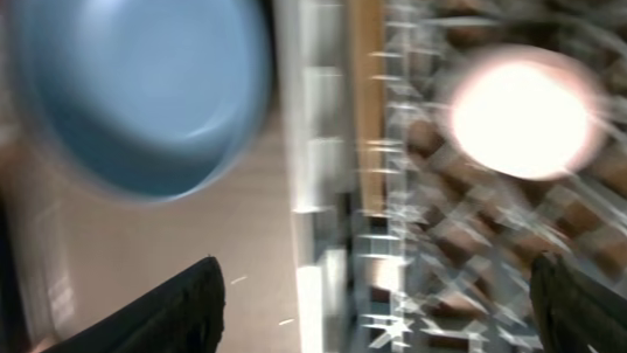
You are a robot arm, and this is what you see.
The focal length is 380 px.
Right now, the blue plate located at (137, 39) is 0.316 m from the gripper tips.
